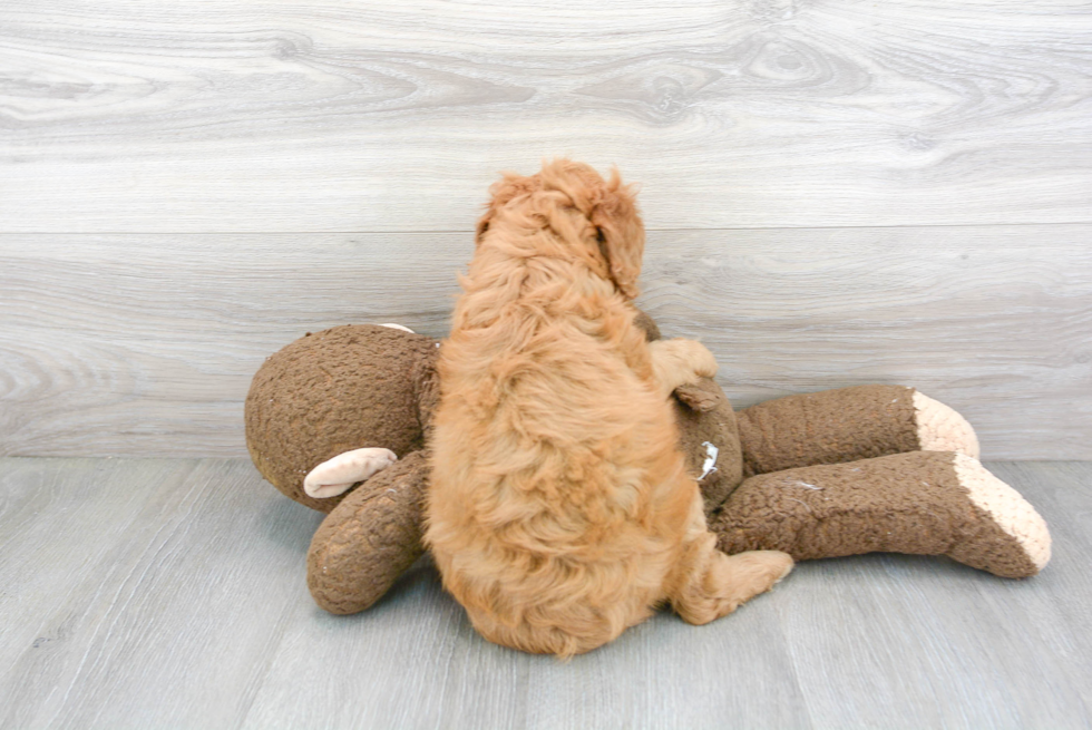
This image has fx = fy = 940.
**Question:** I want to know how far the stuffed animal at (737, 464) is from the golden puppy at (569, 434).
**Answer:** ~0.181 m

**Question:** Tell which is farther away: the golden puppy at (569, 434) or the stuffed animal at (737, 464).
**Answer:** the stuffed animal

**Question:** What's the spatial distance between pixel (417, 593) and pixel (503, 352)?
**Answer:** ~0.198 m

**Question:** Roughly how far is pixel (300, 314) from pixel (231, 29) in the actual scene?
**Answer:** ~0.217 m

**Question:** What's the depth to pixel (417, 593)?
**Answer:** ~0.641 m

